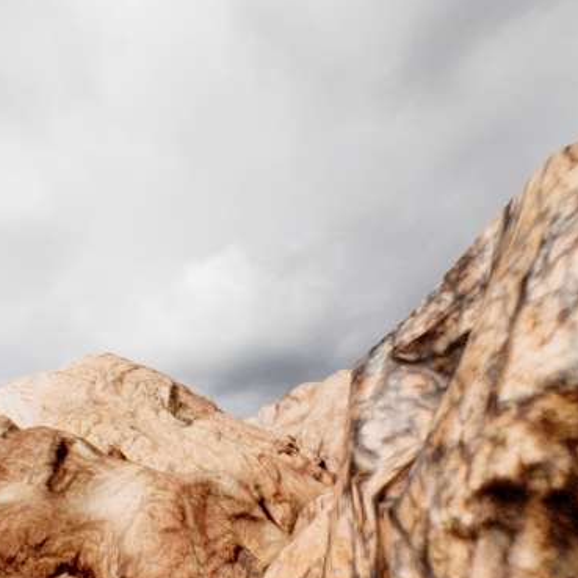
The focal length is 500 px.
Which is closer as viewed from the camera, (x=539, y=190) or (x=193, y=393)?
(x=539, y=190)

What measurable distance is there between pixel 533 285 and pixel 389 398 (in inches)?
131

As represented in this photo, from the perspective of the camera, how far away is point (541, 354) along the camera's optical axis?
3.85 meters

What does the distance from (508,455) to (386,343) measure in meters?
4.74

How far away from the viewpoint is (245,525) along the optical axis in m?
19.8

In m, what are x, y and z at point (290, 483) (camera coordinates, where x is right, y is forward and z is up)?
(0.07, 24.93, -10.29)

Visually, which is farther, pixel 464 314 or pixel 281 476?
pixel 281 476

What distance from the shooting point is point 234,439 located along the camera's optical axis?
27117mm

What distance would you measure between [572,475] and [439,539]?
121cm

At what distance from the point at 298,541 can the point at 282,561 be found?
3.47ft

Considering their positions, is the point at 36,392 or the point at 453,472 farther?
the point at 36,392

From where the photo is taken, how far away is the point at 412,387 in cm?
735

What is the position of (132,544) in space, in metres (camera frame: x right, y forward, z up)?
(-5.60, 16.32, -9.17)

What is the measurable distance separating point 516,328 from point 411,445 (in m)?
2.81

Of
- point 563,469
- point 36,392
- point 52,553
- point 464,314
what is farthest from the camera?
point 36,392

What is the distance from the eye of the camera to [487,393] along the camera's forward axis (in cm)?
420

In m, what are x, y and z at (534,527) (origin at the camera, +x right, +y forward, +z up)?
(1.75, 3.44, -1.72)

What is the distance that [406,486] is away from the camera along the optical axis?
4616mm

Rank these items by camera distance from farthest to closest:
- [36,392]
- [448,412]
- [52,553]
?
[36,392] > [52,553] > [448,412]

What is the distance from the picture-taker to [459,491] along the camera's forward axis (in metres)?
4.00

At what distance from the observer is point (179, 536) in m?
17.1

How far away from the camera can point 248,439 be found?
27827 millimetres

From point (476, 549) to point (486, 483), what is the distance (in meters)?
0.50
